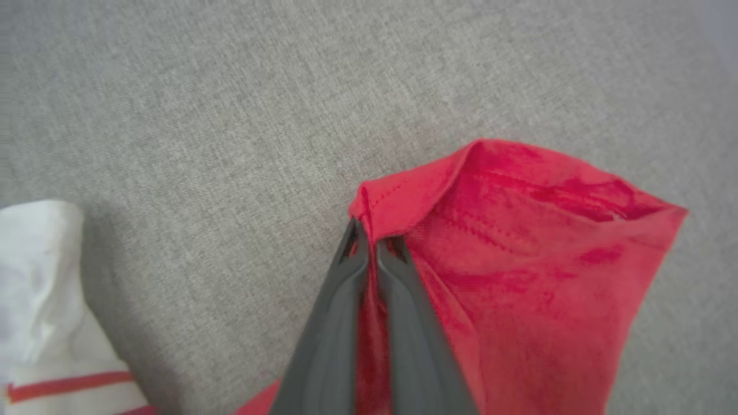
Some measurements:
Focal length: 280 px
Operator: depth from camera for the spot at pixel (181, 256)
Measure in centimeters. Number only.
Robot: 10
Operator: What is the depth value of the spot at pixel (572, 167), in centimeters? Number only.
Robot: 11
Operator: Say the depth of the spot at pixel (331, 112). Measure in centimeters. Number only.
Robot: 11
